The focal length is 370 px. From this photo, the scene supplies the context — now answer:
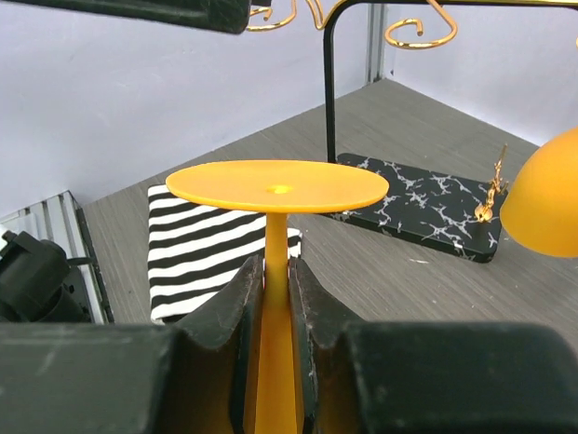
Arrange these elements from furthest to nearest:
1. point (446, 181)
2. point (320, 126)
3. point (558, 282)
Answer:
point (320, 126) > point (446, 181) > point (558, 282)

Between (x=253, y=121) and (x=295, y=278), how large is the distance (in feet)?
2.365

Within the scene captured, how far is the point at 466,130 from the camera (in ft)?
2.198

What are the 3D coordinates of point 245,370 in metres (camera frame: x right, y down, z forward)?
(-0.009, 0.032, 0.076)

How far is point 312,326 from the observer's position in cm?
7.8

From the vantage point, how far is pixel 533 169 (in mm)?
306

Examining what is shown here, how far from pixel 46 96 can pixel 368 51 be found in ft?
2.179

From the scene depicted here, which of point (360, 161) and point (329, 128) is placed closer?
point (329, 128)

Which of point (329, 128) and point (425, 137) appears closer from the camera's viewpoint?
point (329, 128)

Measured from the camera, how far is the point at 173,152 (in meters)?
0.738

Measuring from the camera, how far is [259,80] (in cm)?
75.1

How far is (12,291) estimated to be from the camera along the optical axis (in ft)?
1.118

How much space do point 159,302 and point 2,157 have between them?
399 mm

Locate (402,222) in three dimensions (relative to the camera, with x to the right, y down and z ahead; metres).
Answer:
(0.155, 0.007, 0.504)

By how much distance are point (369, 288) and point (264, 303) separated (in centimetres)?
35.2

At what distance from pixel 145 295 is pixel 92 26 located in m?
0.418

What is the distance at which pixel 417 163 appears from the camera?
61.7 centimetres

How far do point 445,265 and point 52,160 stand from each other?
0.656m

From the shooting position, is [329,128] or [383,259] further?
[329,128]

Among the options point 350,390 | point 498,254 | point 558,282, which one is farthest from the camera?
point 498,254

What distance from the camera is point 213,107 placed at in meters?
0.730

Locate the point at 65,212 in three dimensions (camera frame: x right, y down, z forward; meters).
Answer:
(-0.391, -0.007, 0.627)

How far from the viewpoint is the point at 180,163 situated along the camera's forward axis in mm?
760
